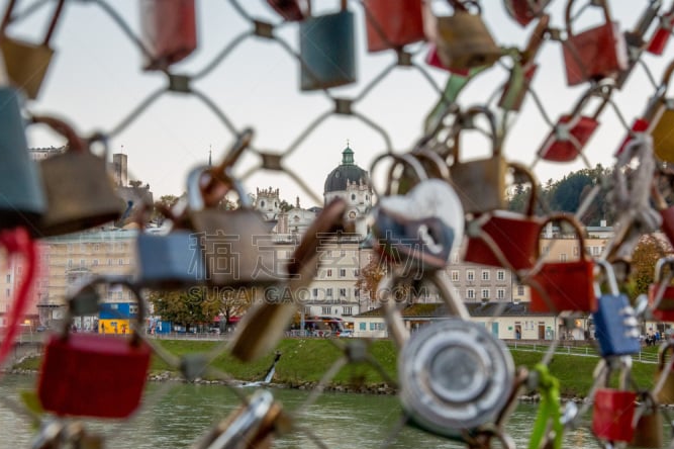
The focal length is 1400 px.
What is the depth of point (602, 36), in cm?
88.3
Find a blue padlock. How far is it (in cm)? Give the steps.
Position in the image: (614, 319)
Edge pixels: (602, 260), (622, 355)
Span in the image = √((622 - 602)² + (355 - 260)²) = 97 px
Real span ≈ 5.7 cm
Distance = focal length · real span / span in the image = 1400 · 5.7 / 97 = 82.3 cm
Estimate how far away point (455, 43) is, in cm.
73.8
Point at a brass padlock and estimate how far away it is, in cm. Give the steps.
Position in the image: (75, 187)
Edge pixels: (64, 121), (82, 230)
Span in the image = √((82 - 64)² + (230 - 121)²) = 110 px
Real span ≈ 4.6 cm
Distance = focal length · real span / span in the image = 1400 · 4.6 / 110 = 58.5 cm
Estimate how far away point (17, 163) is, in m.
0.530
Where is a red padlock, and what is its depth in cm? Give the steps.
Position in the image: (94, 367)
Edge pixels: (74, 415), (128, 282)
Span in the image = √((128 - 74)² + (415 - 282)²) = 144 px
Real span ≈ 5.9 cm
Distance = focal length · real span / span in the image = 1400 · 5.9 / 144 = 57.4 cm
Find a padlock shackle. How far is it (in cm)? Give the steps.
Position in the image: (63, 131)
Edge pixels: (34, 115), (87, 149)
Span in the image = √((87 - 34)² + (149 - 115)²) = 63 px
Real span ≈ 2.6 cm
Distance = focal length · real span / span in the image = 1400 · 2.6 / 63 = 57.8 cm
